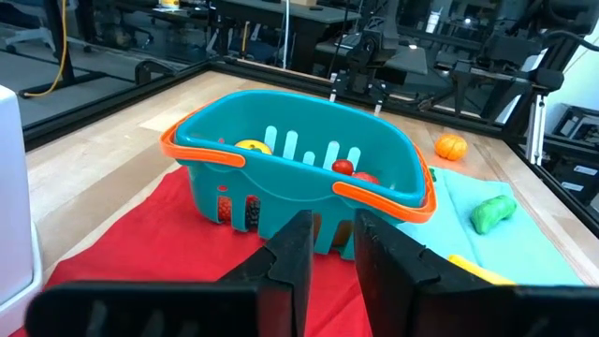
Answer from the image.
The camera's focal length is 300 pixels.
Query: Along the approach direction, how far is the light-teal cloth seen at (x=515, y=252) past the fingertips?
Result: 20.0 cm along the approach axis.
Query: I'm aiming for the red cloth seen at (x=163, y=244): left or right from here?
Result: The red cloth seen at (x=163, y=244)? left.
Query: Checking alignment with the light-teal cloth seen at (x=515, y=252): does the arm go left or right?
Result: My answer: right.
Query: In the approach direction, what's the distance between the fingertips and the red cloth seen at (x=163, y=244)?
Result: 13.0 cm or so.
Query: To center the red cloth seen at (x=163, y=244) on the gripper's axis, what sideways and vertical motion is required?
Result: The in-plane displacement from the gripper axis to the red cloth seen at (x=163, y=244) amounts to 13.3 cm to the left and 9.5 cm down.
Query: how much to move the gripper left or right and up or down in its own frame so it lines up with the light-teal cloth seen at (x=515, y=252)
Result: Move the gripper 23.6 cm to the right and 15.1 cm down.
